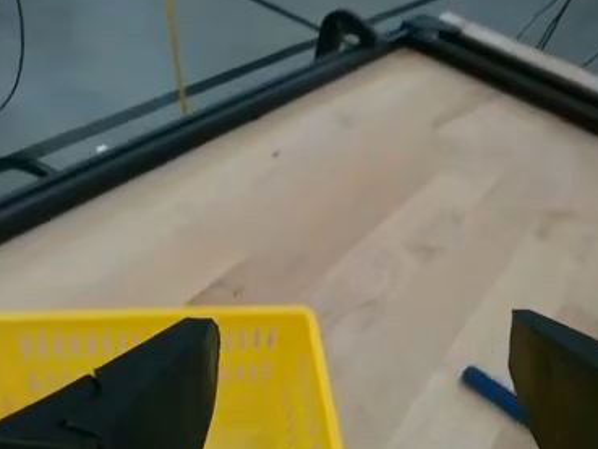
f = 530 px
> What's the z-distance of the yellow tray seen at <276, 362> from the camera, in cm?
Around 26.8 centimetres.
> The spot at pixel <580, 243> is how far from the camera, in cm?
Around 42.0 centimetres.
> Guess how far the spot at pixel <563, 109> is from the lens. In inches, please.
Around 22.7 inches.
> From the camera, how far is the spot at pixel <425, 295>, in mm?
Around 351 millimetres.
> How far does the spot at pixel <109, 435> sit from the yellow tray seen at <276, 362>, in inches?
Around 8.3 inches.
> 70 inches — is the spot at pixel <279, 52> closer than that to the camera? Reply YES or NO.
NO.
